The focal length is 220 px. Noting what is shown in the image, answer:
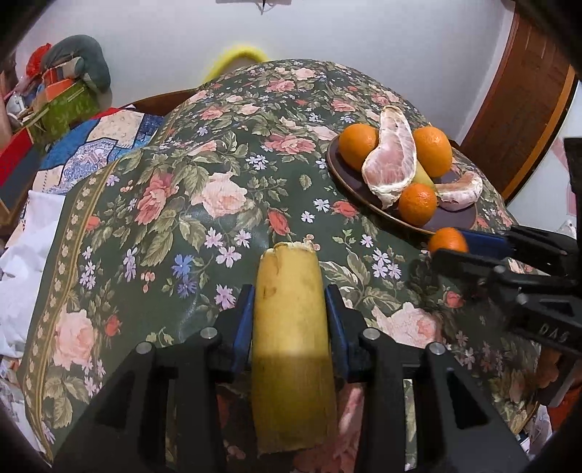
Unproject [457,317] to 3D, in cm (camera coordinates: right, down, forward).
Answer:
(13.1, 6.5, 13.2)

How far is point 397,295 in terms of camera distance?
14.5 cm

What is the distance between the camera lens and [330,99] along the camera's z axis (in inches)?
14.81

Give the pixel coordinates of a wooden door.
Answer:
[527,91]

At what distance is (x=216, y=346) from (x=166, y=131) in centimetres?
43.3

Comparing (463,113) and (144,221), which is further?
(463,113)

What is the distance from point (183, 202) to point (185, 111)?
37.6 centimetres

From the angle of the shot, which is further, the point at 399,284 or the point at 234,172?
the point at 234,172

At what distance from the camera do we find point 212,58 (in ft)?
3.07

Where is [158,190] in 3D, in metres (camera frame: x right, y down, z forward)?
(-0.116, -0.039, 0.168)

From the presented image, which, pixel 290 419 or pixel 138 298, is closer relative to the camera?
pixel 290 419

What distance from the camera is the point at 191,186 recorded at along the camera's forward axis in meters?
0.16

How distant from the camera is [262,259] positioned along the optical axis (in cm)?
12.3

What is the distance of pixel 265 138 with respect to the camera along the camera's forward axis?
0.24 m

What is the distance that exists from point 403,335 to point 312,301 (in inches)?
2.98

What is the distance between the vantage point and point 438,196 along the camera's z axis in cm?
20.7

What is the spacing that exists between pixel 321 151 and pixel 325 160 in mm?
24

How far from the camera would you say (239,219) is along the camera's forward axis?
0.15 m

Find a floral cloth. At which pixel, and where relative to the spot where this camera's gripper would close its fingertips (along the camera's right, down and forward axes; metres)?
(182,219), offset (-0.075, -0.046, 0.011)
